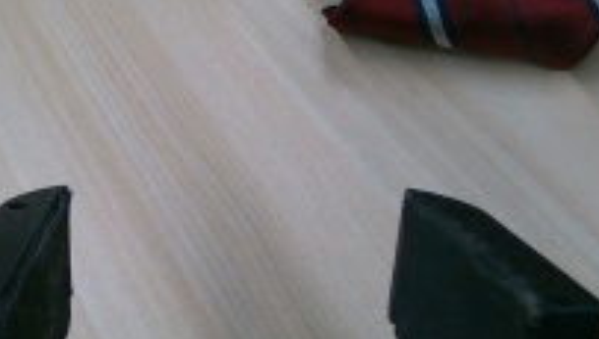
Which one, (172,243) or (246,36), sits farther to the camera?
(246,36)

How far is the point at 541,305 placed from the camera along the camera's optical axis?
73 mm

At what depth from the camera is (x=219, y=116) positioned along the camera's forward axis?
0.609ft

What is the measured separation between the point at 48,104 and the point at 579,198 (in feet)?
0.49

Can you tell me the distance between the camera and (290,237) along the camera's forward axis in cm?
17.3

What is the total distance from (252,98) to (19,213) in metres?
0.11

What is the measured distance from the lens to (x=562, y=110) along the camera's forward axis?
0.19 m

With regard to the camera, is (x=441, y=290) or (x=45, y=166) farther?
(x=45, y=166)

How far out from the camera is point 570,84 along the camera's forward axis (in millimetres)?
191

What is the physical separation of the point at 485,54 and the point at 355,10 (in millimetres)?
41

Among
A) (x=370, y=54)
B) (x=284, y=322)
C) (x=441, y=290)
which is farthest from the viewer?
(x=370, y=54)

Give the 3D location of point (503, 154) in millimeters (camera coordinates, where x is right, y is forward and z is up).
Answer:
(52, 183, 4)

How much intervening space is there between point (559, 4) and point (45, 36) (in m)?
0.14

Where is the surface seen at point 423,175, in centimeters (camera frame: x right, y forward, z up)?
(3.2, 18.1, -0.2)

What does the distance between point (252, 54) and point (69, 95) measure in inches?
2.23

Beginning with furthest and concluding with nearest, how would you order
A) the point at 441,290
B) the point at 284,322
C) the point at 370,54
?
the point at 370,54 → the point at 284,322 → the point at 441,290

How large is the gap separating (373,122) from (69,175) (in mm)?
88

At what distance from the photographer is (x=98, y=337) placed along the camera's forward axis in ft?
0.53

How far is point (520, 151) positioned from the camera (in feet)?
0.60

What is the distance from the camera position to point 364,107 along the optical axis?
18.7 centimetres

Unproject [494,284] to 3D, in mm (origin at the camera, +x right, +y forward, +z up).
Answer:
(22, 80, -13)

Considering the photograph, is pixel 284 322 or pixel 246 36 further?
pixel 246 36

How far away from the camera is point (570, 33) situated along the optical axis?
178 mm
